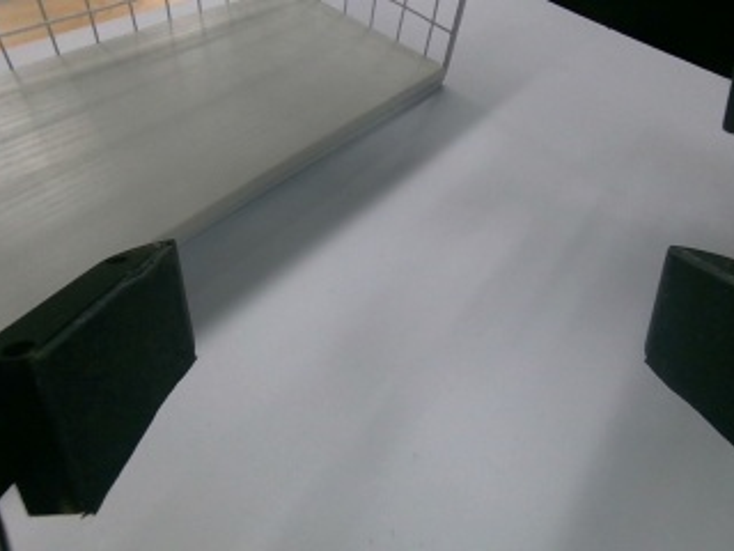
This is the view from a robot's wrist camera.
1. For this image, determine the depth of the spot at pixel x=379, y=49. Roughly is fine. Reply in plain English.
I'd say 35cm.
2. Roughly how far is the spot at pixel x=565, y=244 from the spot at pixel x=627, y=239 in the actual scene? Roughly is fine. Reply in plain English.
Around 4cm.
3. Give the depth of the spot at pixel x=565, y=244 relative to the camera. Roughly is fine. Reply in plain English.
It's about 27cm away.
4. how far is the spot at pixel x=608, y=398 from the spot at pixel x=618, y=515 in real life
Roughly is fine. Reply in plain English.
I get 5cm.
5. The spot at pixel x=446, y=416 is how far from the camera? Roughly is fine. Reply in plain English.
The depth is 20cm.
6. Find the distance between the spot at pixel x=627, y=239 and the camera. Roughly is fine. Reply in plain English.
Looks like 28cm.
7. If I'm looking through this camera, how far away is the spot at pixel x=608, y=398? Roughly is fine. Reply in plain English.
Its depth is about 22cm.
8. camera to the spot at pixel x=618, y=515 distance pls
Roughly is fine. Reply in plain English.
About 18cm from the camera.
